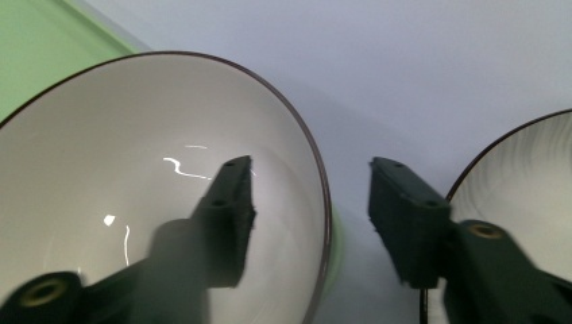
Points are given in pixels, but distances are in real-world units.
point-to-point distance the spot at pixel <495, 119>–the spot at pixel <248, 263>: 144 millimetres
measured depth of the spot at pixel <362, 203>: 141 millimetres
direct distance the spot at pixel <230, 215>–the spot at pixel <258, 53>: 145 millimetres
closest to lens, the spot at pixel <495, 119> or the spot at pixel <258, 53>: the spot at pixel <495, 119>
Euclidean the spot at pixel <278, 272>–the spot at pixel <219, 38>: 150 millimetres
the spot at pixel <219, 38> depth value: 192 millimetres
